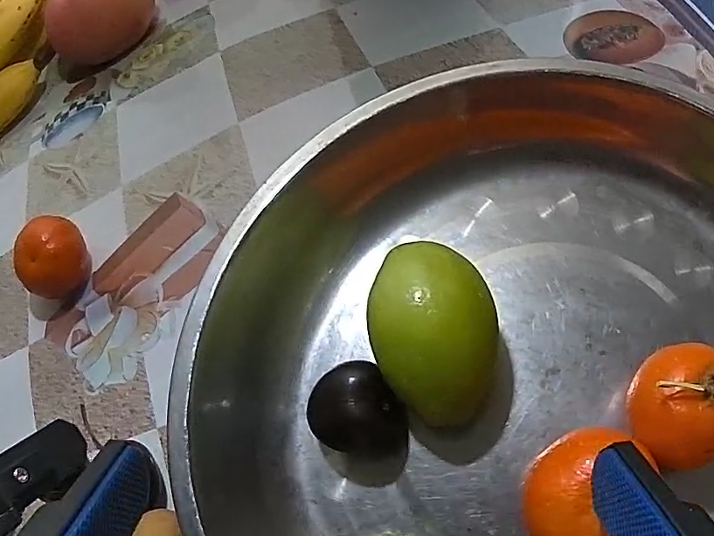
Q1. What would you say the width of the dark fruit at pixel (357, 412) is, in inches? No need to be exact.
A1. 1 inch

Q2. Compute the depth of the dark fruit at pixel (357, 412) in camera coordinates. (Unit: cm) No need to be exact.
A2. 16 centimetres

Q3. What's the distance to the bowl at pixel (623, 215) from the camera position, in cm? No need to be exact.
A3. 18 centimetres

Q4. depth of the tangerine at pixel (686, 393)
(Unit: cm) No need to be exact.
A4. 12 centimetres

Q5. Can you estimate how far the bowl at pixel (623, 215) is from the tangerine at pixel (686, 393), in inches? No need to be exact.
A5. 3 inches

